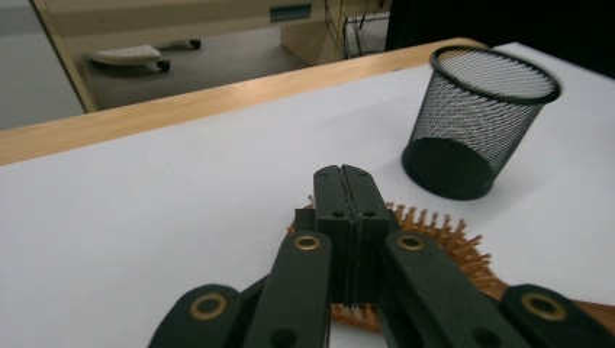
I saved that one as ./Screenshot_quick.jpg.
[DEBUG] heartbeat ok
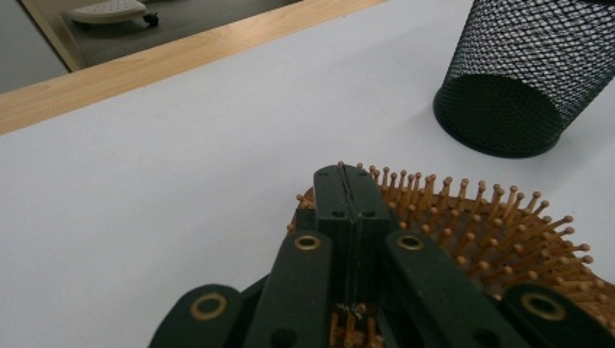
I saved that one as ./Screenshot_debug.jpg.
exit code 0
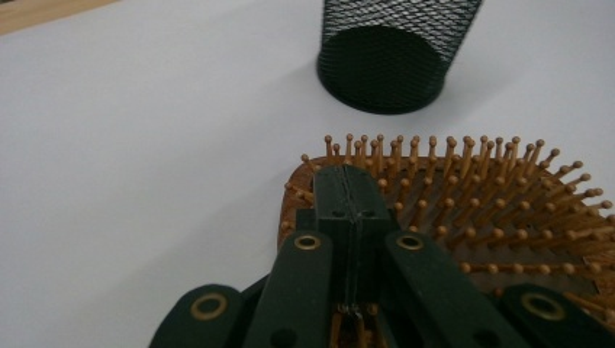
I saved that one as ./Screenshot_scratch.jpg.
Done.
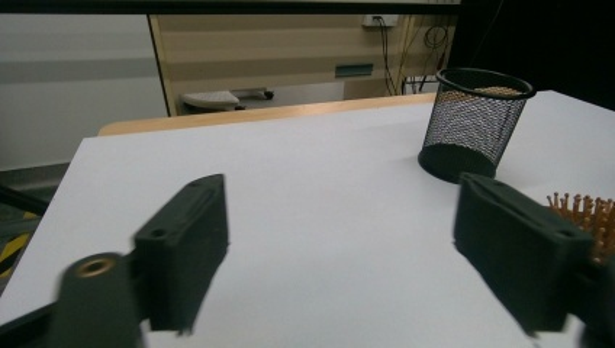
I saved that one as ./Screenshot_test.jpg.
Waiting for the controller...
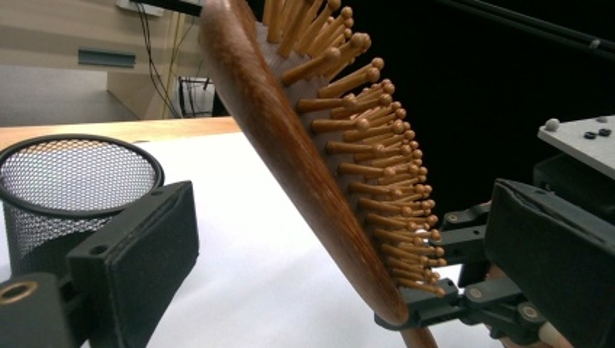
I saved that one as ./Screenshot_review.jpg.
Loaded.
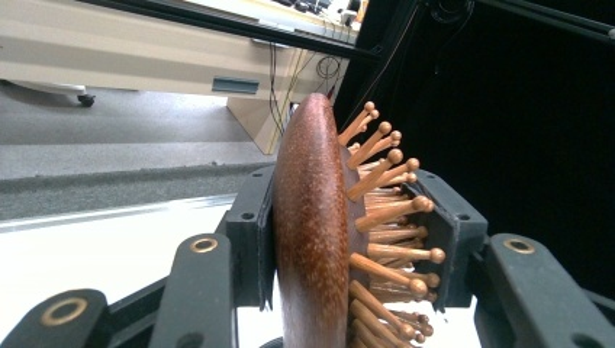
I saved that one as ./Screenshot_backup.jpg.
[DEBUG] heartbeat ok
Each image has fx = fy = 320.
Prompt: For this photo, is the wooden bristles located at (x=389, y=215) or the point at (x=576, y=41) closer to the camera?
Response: The wooden bristles located at (x=389, y=215)

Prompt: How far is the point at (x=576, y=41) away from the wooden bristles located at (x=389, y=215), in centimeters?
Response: 119.8 centimeters

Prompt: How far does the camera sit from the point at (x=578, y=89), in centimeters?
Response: 93.4 centimeters

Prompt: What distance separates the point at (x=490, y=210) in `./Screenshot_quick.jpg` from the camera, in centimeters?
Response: 25.7 centimeters

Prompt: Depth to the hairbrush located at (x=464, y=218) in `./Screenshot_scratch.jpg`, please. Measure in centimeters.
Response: 12.0 centimeters

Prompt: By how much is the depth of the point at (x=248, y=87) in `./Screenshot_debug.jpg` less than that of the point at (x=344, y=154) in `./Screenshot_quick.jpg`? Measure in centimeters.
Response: 5.2 centimeters

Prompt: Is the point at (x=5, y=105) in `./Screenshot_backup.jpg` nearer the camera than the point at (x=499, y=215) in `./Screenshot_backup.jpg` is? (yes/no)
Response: No

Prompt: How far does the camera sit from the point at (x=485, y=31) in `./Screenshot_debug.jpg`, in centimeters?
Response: 16.5 centimeters

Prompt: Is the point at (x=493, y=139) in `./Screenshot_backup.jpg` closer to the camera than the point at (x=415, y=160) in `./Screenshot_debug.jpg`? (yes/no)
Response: No

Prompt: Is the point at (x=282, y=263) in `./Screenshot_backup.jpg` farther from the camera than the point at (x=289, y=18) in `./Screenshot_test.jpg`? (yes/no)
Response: No

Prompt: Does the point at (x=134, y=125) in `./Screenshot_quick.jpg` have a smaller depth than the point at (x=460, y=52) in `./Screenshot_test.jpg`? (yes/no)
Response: Yes

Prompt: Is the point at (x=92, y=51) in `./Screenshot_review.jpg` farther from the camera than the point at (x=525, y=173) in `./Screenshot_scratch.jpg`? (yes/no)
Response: Yes

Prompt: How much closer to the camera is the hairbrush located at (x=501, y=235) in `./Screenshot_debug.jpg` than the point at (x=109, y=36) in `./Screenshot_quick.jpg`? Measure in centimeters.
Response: 101.1 centimeters

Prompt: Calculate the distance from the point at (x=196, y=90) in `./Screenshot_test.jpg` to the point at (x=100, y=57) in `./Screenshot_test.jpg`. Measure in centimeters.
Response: 37.3 centimeters

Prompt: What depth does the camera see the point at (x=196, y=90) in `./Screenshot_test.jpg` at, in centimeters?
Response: 141.8 centimeters

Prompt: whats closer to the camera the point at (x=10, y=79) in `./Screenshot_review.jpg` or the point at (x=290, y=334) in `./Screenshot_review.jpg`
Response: The point at (x=290, y=334) in `./Screenshot_review.jpg`

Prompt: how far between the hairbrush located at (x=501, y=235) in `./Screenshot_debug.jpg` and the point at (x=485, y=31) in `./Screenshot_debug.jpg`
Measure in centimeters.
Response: 11.0 centimeters

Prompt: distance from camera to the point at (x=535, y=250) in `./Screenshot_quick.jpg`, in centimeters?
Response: 23.0 centimeters

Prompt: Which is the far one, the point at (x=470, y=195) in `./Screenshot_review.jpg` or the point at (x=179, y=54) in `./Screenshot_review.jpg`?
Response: The point at (x=179, y=54) in `./Screenshot_review.jpg`

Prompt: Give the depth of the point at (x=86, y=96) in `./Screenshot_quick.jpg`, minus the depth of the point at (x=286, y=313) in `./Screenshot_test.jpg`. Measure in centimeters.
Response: 98.2 centimeters

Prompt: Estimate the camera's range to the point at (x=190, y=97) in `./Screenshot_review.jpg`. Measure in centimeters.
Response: 173.0 centimeters

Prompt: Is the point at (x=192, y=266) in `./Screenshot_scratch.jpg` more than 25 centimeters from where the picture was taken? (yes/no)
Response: No

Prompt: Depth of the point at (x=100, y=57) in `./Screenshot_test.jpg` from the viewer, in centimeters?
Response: 118.9 centimeters

